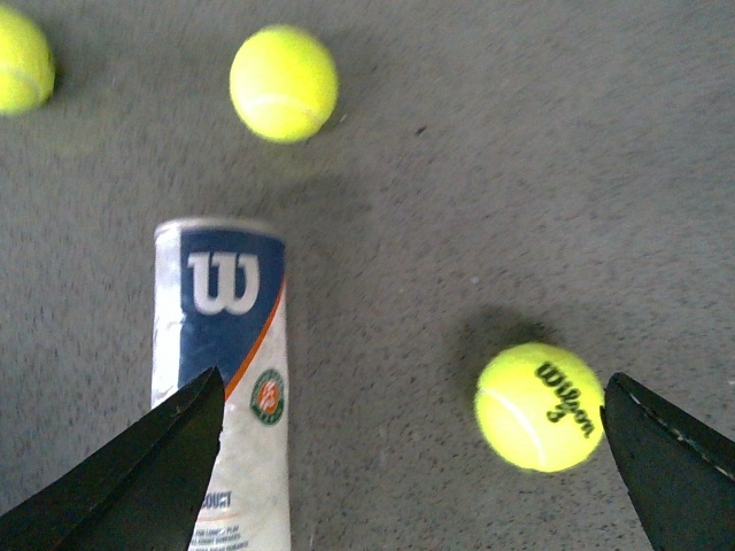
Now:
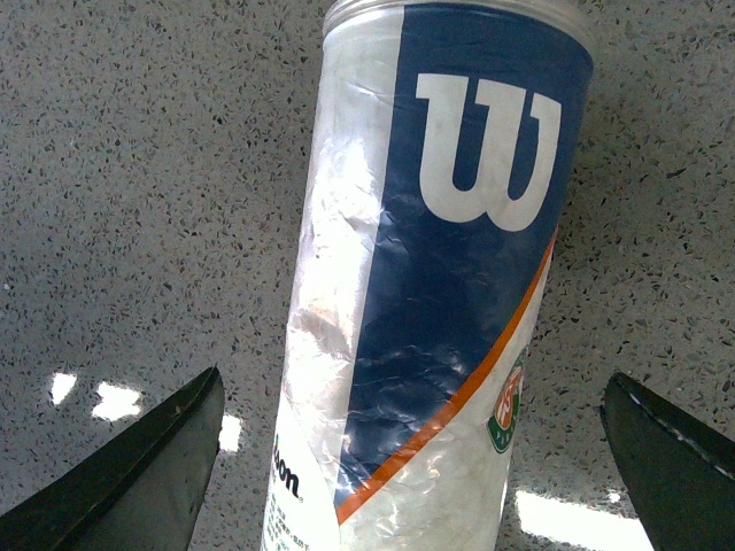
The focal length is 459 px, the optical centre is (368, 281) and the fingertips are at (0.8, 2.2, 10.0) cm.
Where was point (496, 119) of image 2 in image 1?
[223, 267]
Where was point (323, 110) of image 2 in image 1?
[156, 275]
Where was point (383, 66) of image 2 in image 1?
[175, 254]
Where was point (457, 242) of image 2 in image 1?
[214, 322]
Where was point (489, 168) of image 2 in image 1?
[224, 288]
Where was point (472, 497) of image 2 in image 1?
[247, 445]
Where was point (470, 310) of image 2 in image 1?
[226, 351]
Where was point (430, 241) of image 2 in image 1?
[202, 324]
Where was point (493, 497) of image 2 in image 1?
[267, 448]
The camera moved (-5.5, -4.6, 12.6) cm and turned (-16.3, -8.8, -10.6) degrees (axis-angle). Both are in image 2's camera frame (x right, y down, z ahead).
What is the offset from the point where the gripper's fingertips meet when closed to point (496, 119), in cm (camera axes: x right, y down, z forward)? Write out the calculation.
Same point in image 1: (223, 267)
Lens distortion: small
Corrected for the turn = (223, 267) rotated by (16.3, 8.8, 10.6) degrees = (309, 114)
Shift in x = 309 - 496 = -187 px
Pixels from centre = 309 - 368 = -59 px
Depth = (focal length · move right - pixels from centre · move ahead) / shift = (459 · (-5.5) - (-59) · 12.6) / (-187) = (-2524.5 - (-743.4)) / (-187) = -1781.1 / (-187) = 9.5 cm
Right of the camera = (x - centre x) · depth / focal length = (496 - 368) · 9.5 / 459 = 2.6 cm
Down from the camera = (y - centre y) · depth / focal length = (119 - 281) · 9.5 / 459 = -3.4 cm
From the fingertips = (right, down, depth) - fingertips = (2.6, -3.4, 9.5) - (0.8, 2.2, 10.0) = (1.8, -5.6, -0.5) cm
Between the fingers? no
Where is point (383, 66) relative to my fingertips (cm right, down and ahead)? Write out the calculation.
Same point in image 1: (175, 254)
Lens distortion: small
Corrected for the turn = (175, 254) rotated by (16.3, 8.8, 10.6) degrees = (264, 92)
Shift in x = 264 - 383 = -119 px
Pixels from centre = 264 - 368 = -104 px
Depth = (focal length · move right - pixels from centre · move ahead) / shift = (459 · (-5.5) - (-104) · 12.6) / (-119) = (-2524.5 - (-1310.4)) / (-119) = -1214.1 / (-119) = 10.2 cm
Right of the camera = (x - centre x) · depth / focal length = (383 - 368) · 10.2 / 459 = 0.3 cm
Down from the camera = (y - centre y) · depth / focal length = (66 - 281) · 10.2 / 459 = -4.8 cm
From the fingertips = (right, down, depth) - fingertips = (0.3, -4.8, 10.2) - (0.8, 2.2, 10.0) = (-0.5, -7.0, 0.2) cm
Between the fingers? no
